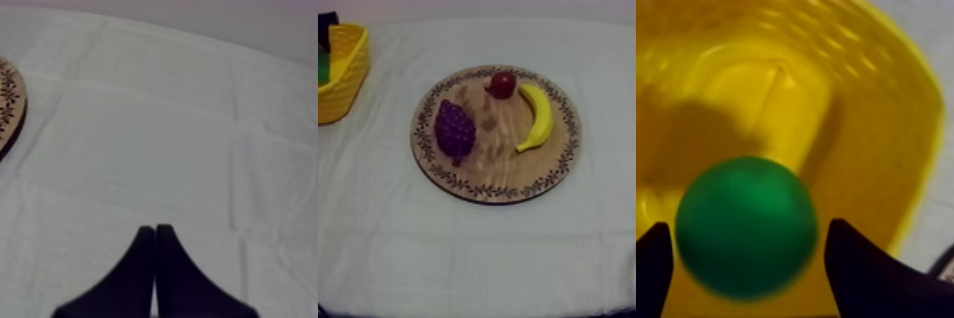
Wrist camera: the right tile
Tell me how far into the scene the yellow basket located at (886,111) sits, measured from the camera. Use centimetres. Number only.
21.6
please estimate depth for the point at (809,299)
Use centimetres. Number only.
20.1
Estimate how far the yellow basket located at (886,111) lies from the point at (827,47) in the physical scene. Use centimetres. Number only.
6.2
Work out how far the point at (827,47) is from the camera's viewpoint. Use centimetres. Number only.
22.8
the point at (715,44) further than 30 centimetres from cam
nope
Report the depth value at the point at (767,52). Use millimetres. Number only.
259
